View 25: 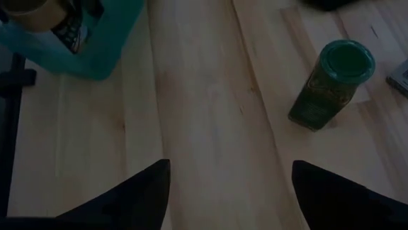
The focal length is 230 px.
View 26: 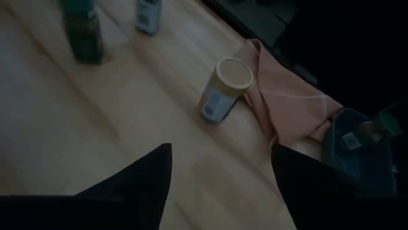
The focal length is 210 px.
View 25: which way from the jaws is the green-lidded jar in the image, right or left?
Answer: right
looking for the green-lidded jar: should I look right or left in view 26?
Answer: left
